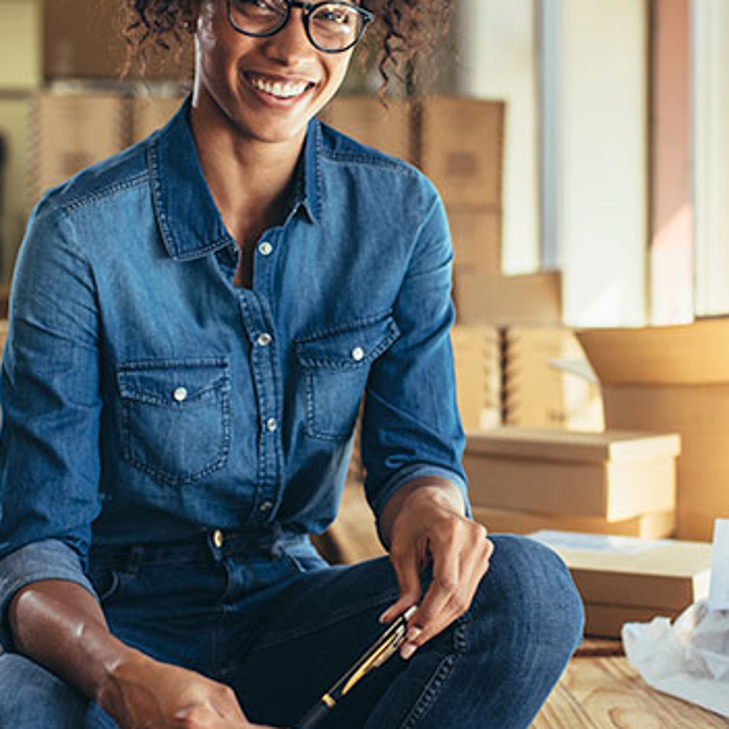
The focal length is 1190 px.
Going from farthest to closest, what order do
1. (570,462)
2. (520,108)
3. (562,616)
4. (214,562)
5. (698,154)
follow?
(520,108), (698,154), (570,462), (214,562), (562,616)

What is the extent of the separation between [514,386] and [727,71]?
2.82ft

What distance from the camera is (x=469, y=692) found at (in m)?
1.02

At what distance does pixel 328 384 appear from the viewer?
1.28m

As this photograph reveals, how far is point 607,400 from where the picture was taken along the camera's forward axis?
6.34 ft

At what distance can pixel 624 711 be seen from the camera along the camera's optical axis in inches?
46.9

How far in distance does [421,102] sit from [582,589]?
2324 mm

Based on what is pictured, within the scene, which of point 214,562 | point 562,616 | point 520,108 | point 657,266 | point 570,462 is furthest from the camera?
point 520,108

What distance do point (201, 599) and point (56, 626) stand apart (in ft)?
0.88

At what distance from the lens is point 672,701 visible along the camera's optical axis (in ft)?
4.02

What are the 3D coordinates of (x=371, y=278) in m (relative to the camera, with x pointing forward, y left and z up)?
(1.31, -0.01, 0.09)

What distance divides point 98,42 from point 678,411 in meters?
3.48

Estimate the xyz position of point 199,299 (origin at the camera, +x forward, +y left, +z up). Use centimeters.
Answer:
(125, 17, 7)

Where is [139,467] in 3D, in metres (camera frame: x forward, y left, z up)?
(1.23, 0.23, -0.11)

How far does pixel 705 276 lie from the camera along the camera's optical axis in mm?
2280

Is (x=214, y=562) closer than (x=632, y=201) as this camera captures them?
Yes

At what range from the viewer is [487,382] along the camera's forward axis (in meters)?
2.72

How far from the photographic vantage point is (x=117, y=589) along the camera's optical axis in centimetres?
122

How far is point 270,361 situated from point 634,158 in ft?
8.48

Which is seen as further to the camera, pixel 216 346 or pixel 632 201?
pixel 632 201

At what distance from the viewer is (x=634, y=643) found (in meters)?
1.33

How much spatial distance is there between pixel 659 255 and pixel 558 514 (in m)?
2.02

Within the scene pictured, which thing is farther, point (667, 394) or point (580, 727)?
point (667, 394)
